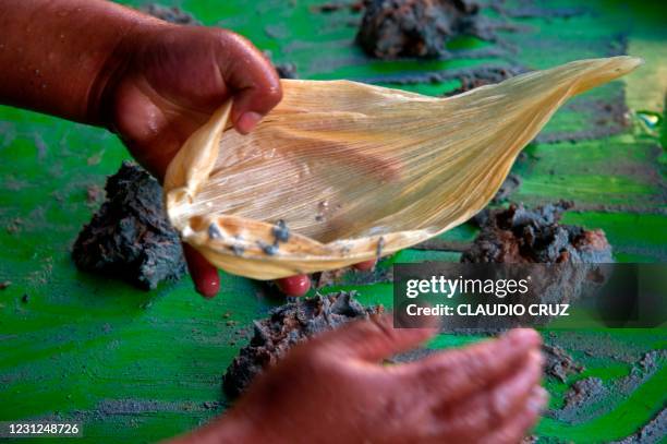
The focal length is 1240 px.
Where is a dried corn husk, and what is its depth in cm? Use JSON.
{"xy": [358, 168], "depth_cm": 53.0}
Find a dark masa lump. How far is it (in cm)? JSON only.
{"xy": [290, 333], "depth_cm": 52.7}
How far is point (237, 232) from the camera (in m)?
0.471
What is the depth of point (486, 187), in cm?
52.0
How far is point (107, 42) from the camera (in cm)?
54.5
